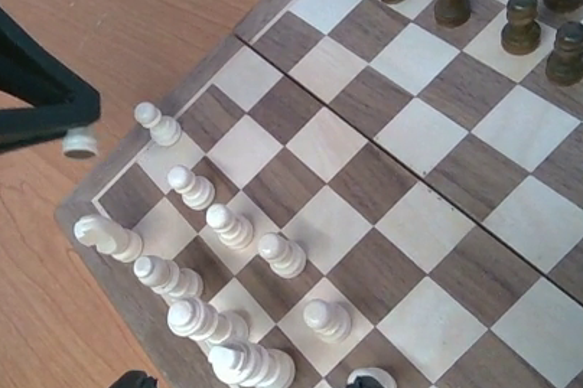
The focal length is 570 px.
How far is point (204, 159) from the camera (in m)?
0.291
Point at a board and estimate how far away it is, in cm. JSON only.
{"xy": [514, 251], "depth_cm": 21.7}
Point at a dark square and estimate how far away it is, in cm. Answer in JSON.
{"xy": [377, 276], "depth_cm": 23.5}
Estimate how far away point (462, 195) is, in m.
0.233
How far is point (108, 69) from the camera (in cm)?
38.1
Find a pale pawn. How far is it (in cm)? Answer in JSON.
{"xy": [165, 129], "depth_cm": 29.3}
